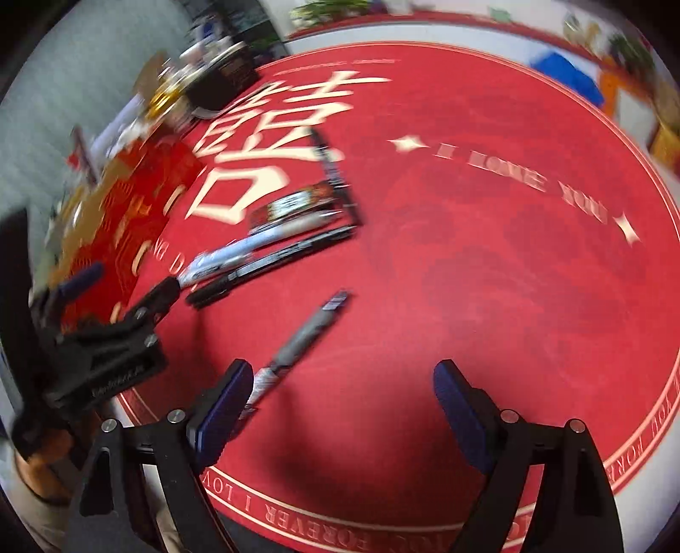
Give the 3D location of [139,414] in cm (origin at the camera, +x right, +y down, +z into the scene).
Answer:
(-18.6, 11.3, 16.6)

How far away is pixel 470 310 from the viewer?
0.124 metres

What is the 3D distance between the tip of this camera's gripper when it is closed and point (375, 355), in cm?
1.6

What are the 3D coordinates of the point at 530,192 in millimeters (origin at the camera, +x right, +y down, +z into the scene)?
(128, -67, 136)

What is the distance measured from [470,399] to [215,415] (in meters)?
0.087

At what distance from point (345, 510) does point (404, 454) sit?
0.150 feet

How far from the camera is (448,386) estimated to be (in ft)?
0.299

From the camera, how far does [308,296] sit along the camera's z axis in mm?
156

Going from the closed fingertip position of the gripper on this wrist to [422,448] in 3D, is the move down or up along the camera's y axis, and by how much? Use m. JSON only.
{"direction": "down", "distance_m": 0.039}

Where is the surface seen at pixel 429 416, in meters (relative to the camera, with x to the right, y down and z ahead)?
(0.042, 0.060, 0.112)

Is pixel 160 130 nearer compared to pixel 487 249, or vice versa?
pixel 487 249

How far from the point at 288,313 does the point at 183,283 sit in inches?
4.40

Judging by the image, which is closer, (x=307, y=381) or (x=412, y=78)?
(x=307, y=381)

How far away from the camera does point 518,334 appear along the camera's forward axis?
0.366ft

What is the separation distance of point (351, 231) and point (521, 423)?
0.139m

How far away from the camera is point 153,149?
20.2 centimetres

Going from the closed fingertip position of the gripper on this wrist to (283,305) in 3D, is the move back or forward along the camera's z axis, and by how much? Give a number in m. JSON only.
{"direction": "forward", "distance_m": 0.030}

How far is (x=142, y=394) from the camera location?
0.173 m

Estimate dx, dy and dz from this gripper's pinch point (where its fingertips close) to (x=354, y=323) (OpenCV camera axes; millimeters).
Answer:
(5, -19, 12)

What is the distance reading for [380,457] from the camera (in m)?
0.110

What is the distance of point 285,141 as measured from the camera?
0.770 feet

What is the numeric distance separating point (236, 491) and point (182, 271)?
0.612 ft

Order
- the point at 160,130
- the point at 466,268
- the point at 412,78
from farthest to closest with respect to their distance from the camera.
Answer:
the point at 412,78 > the point at 160,130 > the point at 466,268

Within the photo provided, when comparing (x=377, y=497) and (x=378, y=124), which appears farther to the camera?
(x=378, y=124)

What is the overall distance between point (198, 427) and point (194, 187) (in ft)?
0.957

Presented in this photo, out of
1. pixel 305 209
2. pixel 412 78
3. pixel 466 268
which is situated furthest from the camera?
pixel 412 78

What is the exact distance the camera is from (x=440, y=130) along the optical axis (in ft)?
0.589
